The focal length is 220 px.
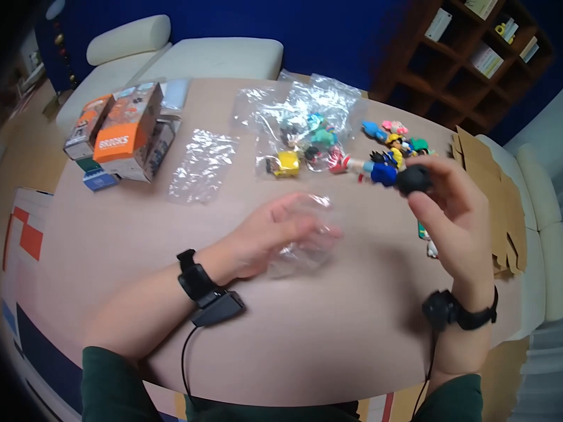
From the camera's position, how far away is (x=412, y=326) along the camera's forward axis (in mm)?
256

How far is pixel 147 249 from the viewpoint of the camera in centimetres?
25.9

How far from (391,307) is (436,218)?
7.21 inches

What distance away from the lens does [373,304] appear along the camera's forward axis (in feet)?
0.871

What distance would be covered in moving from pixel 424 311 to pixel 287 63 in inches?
88.29

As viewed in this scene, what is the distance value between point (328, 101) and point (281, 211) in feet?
0.742

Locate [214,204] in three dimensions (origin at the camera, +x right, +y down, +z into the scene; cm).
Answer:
(-10.5, -1.1, 32.7)

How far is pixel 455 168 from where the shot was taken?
0.139 m

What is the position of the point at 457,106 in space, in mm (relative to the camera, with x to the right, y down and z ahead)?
(1381, -861, 1146)

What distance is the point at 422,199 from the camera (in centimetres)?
15.0

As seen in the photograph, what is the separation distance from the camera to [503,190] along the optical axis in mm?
334

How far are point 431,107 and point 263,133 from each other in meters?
1.659

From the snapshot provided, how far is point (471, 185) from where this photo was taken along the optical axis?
0.129m

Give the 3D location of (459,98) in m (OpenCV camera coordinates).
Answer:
(1.345, -0.896, 1.070)

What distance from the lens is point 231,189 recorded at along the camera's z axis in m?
0.343

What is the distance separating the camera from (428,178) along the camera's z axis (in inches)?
5.89
